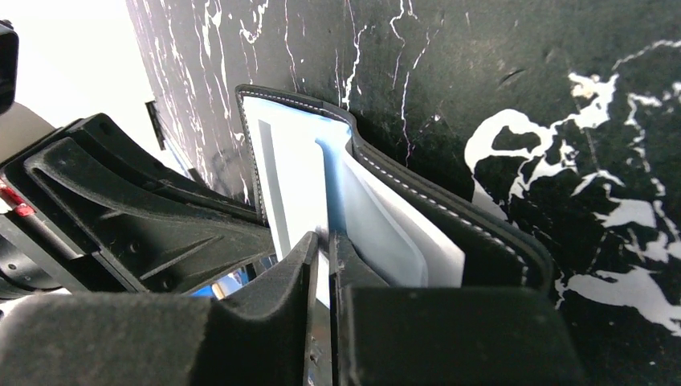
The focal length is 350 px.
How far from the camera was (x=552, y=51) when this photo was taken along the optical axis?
63 mm

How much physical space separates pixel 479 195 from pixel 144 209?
0.505 feet

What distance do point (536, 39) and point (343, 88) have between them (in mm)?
68

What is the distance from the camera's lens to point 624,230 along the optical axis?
0.210 feet

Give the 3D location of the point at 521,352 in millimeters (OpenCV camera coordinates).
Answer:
(16, 14, 30)

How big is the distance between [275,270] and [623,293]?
8.0cm

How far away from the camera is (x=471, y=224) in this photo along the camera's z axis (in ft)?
0.275

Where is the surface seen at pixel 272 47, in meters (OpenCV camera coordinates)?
(-0.030, -0.066, 0.154)

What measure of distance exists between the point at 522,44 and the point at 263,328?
0.072 m

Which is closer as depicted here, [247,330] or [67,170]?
[247,330]

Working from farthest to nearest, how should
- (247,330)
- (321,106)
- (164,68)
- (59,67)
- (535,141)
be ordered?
(59,67) → (164,68) → (321,106) → (535,141) → (247,330)

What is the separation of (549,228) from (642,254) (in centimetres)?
1.6

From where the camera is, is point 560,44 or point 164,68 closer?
point 560,44

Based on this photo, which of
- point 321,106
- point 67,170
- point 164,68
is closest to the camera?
point 321,106

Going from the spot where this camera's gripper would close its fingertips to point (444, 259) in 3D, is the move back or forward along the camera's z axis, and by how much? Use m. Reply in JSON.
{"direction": "back", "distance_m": 0.055}

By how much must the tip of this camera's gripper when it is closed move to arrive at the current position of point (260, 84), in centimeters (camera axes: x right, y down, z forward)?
(-3.4, -7.6, 3.1)

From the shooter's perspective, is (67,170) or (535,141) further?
(67,170)

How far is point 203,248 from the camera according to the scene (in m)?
0.189

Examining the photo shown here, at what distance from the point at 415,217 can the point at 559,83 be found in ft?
0.159

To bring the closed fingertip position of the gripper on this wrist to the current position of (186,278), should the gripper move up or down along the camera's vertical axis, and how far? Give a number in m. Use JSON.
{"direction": "down", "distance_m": 0.030}

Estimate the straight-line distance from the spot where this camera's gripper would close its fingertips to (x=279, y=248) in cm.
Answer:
4.2

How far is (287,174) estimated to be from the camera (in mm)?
156

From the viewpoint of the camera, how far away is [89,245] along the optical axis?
166 millimetres

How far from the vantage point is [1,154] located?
153mm

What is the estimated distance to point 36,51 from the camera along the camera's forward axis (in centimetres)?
48.1

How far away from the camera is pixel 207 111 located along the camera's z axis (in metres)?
0.291

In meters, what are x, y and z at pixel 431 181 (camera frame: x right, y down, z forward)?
(0.026, -0.004, 0.101)
